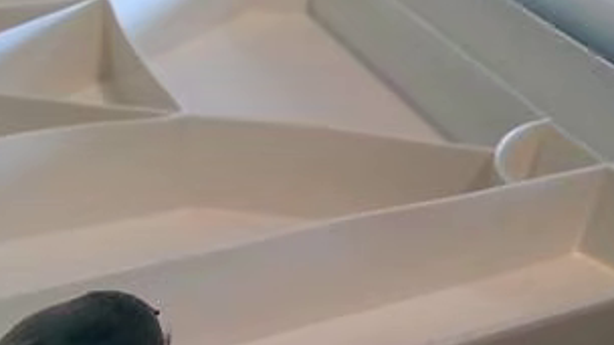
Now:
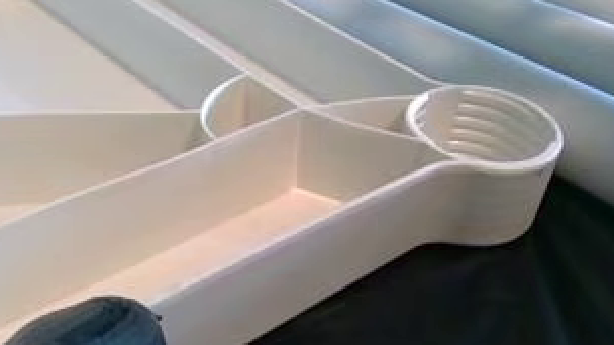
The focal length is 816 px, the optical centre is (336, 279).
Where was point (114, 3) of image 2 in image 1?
[410, 29]
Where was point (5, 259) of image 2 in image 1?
[272, 272]
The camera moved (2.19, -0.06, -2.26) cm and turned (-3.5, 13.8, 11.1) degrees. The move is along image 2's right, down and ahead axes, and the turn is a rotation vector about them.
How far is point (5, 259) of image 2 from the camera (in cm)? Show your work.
Same point in image 1: (272, 272)
Lens distortion: small
Without the rotation = (272, 272) rotated by (3.5, -13.8, -11.1) degrees = (62, 253)
Disparity in x = 62 − 5 = 57 px
Pixels from centre = 62 − 336 = -274 px
Depth = (focal length × move right − pixels from centre × move ahead) ÷ disparity = (816 × 2.19 − (-274) × (-2.26)) ÷ 57 = (1787.04 − 619.24) ÷ 57 = 1167.8 ÷ 57 = 20.5 cm
